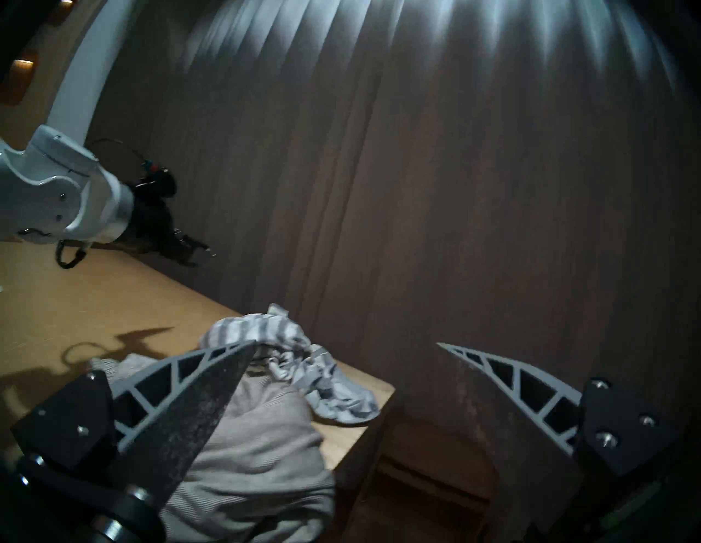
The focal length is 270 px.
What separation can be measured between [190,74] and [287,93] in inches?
39.07

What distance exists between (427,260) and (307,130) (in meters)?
0.804

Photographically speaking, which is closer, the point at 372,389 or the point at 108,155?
the point at 372,389

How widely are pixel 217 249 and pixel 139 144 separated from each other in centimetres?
117.3

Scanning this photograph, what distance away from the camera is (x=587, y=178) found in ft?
2.522

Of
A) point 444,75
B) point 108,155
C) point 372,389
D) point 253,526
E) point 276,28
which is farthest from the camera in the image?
point 108,155

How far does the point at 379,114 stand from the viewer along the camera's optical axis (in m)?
1.082

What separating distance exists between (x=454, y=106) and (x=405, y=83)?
24.0 cm

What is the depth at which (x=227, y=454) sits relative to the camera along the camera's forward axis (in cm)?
17.3

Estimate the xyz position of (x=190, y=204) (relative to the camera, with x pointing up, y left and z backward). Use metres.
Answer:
(0.384, 0.915, -1.493)

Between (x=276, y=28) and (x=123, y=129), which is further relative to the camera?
(x=123, y=129)

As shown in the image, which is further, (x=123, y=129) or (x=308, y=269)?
(x=123, y=129)

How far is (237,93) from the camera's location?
4.576 feet

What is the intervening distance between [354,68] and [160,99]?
5.286ft

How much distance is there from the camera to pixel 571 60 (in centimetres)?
78.0

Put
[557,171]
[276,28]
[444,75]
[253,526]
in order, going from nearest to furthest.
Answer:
1. [253,526]
2. [557,171]
3. [444,75]
4. [276,28]

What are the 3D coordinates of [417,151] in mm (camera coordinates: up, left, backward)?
(467, -281, -1022)

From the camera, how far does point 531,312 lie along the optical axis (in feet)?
2.819

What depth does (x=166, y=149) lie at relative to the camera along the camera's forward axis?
1.633 meters

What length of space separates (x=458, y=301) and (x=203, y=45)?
7.656ft

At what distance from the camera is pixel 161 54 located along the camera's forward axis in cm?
161.0

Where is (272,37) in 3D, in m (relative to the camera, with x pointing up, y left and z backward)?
(1.339, 0.425, -1.335)

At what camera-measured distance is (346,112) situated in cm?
112.3
